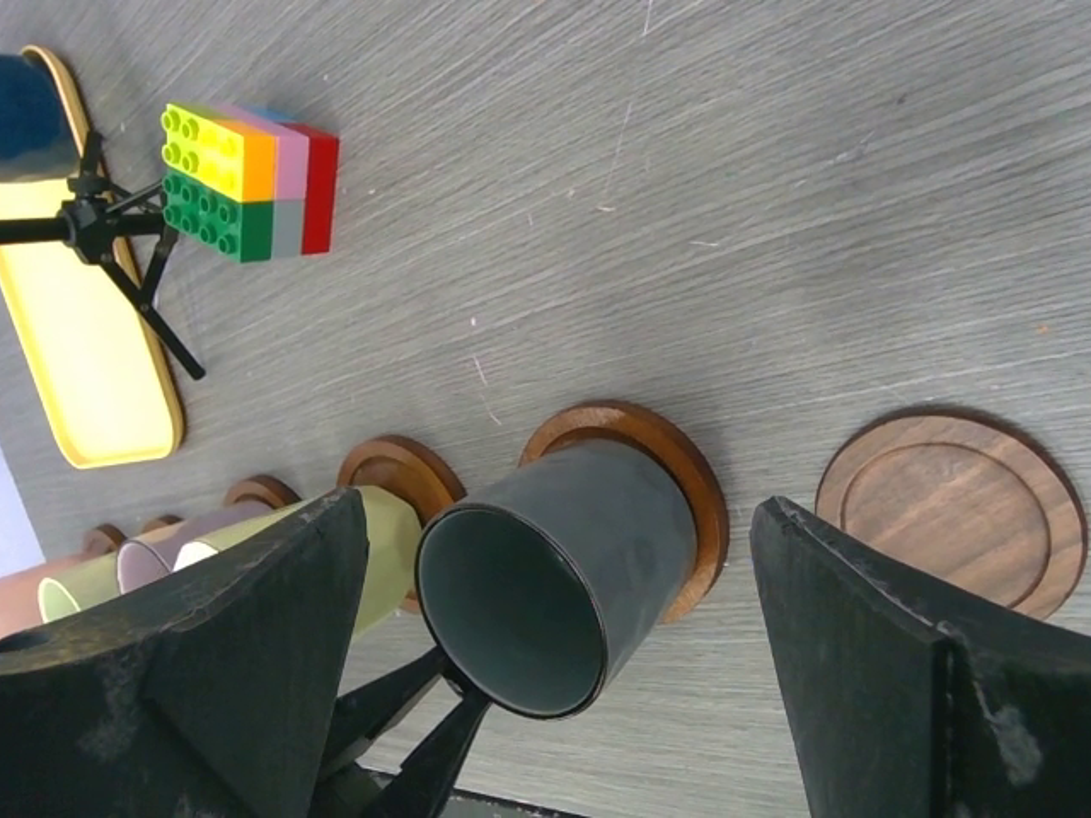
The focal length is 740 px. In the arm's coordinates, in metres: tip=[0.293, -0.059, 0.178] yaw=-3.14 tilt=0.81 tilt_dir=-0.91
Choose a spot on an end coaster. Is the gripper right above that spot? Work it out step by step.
End coaster: pixel (945, 489)
Spot straight below the gripper: (800, 369)
Error right in the image ≈ 0.057 m
Error up in the image ≈ -0.037 m
Image right, in the arm's axes = (cos(yaw), sin(yaw)) = (cos(-3.14), sin(-3.14)) = (-1.000, -0.002)
Image up, in the arm's axes = (-sin(yaw), cos(yaw)) = (0.002, -1.000)
Move = error right × image right + error up × image up = 0.057 × (-1.000, -0.002) + (-0.037) × (0.002, -1.000) = (-0.057, 0.037) m
New position = tip + move = (0.293, -0.059) + (-0.057, 0.037) = (0.236, -0.022) m
Length of the move = √((-0.057)² + 0.037²) = 0.068 m
Lined up (within 0.02 m)? 0.068 ≥ 0.02, so no
